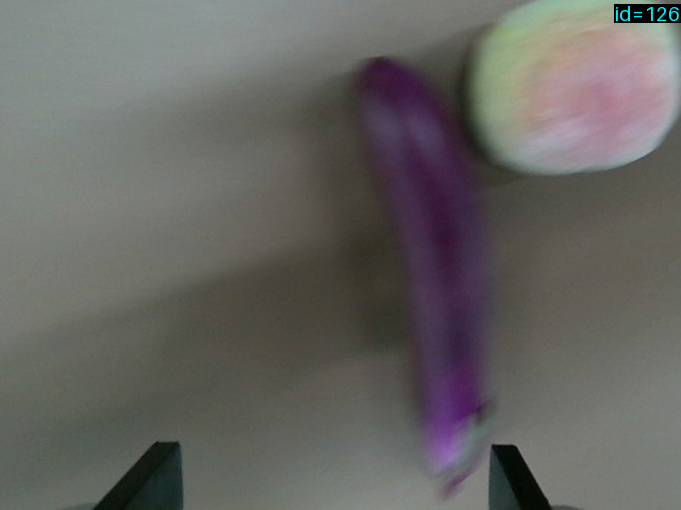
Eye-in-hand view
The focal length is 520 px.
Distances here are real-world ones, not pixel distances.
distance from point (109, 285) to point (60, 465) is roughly 4.3 inches
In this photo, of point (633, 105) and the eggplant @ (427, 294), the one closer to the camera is point (633, 105).
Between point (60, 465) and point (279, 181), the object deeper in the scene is point (60, 465).
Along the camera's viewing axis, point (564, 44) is 7.8 inches out.
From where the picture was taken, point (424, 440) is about 12.2 inches away.
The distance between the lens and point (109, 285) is 9.7 inches.
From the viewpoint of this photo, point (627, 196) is 10.5 inches away.
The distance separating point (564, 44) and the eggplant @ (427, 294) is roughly 4.7 inches.
